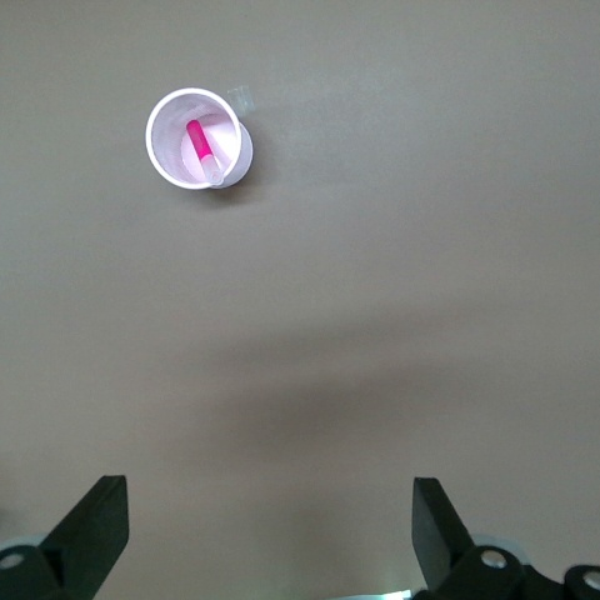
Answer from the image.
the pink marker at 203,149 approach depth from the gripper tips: 31.9 centimeters
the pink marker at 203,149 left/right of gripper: left
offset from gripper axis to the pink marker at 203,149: 8.6 centimeters left and 18.5 centimeters up
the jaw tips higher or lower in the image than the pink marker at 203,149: lower
